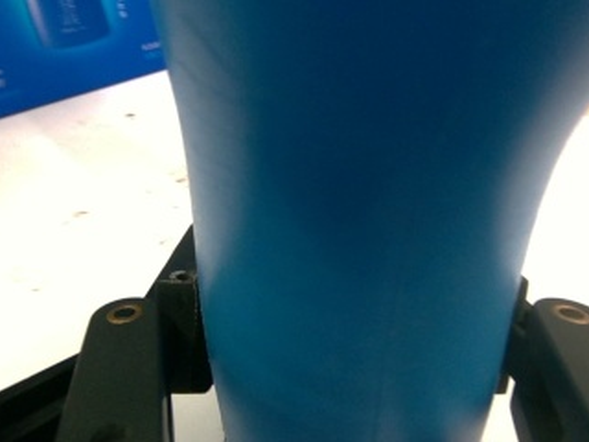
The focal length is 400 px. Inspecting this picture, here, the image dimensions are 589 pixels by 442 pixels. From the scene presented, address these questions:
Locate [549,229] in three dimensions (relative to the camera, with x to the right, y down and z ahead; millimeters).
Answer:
(137, 4, 218)

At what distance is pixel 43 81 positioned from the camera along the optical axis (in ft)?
1.20

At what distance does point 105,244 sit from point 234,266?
18.4 centimetres

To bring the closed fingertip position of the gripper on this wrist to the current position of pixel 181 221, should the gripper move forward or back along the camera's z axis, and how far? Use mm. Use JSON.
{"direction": "forward", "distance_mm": 118}

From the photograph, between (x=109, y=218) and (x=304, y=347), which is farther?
(x=109, y=218)

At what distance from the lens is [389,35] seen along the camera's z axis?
0.04 meters

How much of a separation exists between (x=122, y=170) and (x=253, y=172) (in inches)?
10.12

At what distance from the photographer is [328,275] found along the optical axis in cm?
5.4

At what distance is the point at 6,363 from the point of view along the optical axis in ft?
0.53

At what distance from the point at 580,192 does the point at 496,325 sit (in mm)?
229

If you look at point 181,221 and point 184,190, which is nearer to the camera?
point 181,221

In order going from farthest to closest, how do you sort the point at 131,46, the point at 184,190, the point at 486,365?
the point at 131,46 > the point at 184,190 > the point at 486,365

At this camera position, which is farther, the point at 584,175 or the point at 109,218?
the point at 584,175

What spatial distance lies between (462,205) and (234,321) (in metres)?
0.04

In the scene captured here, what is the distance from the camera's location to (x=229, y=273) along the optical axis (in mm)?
61

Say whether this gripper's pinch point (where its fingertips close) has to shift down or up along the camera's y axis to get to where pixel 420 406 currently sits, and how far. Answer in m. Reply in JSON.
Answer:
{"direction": "down", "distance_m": 0.024}

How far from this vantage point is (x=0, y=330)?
0.17 metres

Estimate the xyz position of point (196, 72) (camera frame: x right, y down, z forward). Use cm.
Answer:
(-1.2, -1.8, 4.9)

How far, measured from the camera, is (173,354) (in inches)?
2.97

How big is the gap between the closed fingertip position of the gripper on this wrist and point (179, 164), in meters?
0.20

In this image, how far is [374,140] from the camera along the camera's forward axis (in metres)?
0.04

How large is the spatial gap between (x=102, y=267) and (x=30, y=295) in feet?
0.11

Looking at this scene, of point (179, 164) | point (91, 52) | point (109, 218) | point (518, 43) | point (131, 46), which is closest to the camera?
point (518, 43)

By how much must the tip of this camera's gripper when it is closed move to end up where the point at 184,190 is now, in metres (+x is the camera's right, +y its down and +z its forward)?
(-0.077, -0.026, 0.144)

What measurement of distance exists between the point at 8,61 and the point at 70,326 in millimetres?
292

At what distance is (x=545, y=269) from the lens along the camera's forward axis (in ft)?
0.64

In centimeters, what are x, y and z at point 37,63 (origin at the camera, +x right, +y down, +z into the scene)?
(-23.5, -14.4, 35.7)
